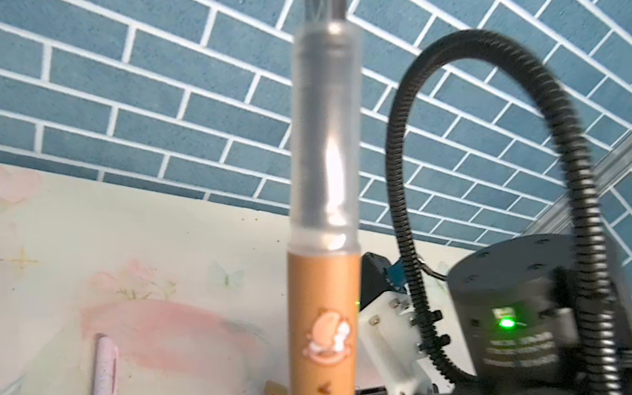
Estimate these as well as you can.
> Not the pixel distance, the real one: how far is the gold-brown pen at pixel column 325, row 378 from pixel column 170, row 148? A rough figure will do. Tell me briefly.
Straight line: 481 millimeters.
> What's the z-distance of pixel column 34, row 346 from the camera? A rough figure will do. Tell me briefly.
344 millimeters from the camera.
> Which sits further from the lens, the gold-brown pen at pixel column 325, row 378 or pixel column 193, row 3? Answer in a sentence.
It would be pixel column 193, row 3.
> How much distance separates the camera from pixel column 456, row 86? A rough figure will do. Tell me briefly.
577 millimeters.
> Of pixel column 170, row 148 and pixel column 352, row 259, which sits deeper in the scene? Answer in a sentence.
Pixel column 170, row 148 is deeper.
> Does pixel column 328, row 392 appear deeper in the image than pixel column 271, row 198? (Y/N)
N
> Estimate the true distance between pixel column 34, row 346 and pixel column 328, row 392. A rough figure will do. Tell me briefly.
Looks like 373 millimeters.
